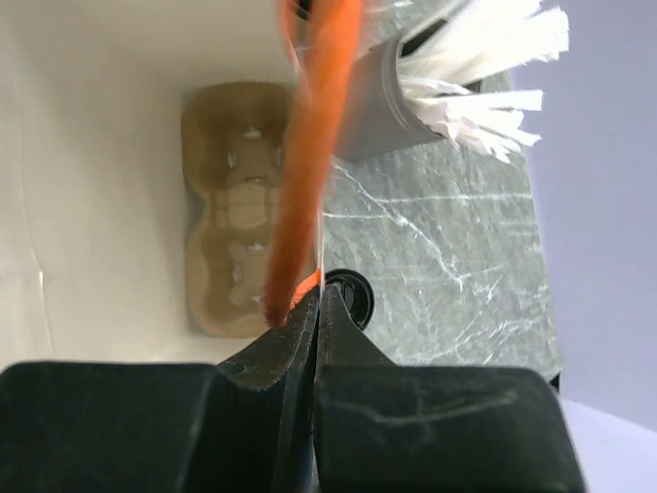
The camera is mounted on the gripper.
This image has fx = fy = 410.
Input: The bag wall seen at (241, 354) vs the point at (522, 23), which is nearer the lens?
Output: The bag wall seen at (241, 354)
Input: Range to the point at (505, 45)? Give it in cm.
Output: 33.5cm
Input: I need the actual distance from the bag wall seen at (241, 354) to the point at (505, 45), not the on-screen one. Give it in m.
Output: 0.353m
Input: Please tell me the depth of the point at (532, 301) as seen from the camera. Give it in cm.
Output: 67.7cm
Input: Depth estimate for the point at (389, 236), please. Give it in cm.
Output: 52.9cm
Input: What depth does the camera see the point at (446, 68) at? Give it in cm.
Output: 36.1cm
